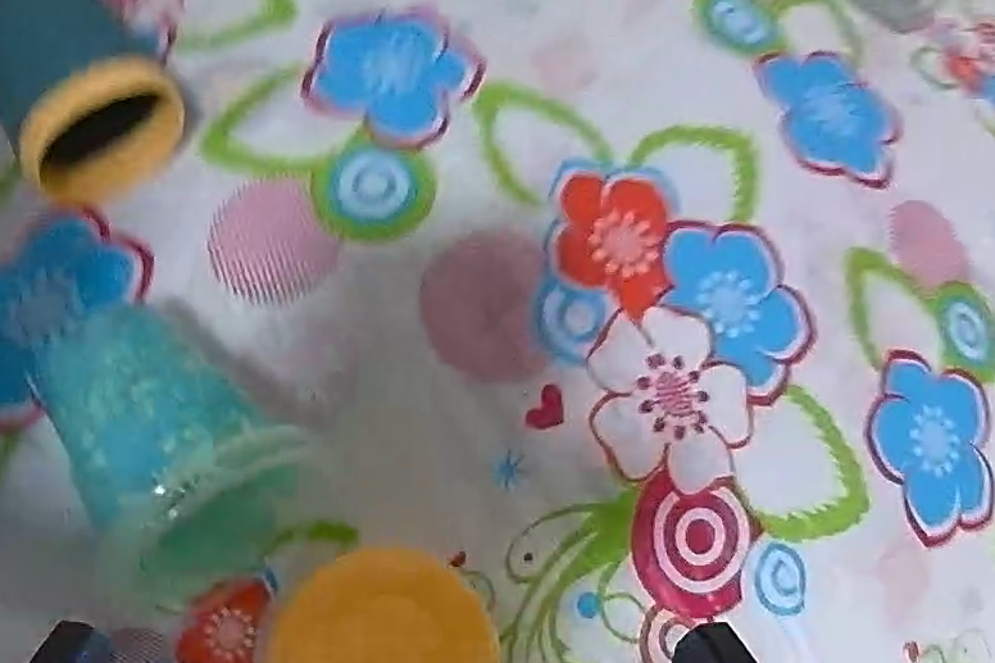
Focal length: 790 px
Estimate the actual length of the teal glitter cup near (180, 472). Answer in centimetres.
9.6cm
